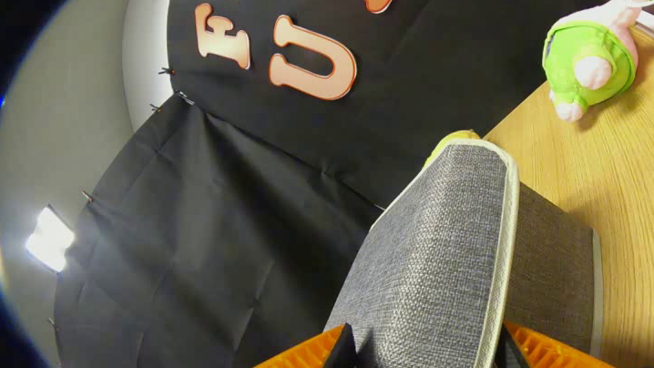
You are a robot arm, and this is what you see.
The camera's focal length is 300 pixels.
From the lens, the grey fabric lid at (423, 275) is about 120 mm away.
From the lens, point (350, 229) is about 1084 mm away.
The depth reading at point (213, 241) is 1065 mm.
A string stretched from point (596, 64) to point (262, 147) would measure 1172 mm.
